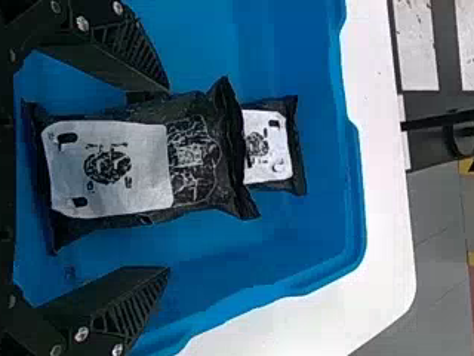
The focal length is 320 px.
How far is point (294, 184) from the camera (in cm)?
27.6
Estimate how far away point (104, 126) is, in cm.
17.9
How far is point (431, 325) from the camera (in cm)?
188.0
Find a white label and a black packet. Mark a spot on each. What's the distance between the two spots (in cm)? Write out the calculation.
White label: pixel (105, 155), depth ≈ 17.9 cm
Black packet: pixel (191, 122), depth ≈ 19.4 cm
Difference in the image plane ≈ 4.8 cm
Depth difference = 19.4 - 17.9 = 1.5 cm
Total distance = √(difference in the image plane² + depth difference²) = √(4.8² + 1.5²) = 5.0 cm
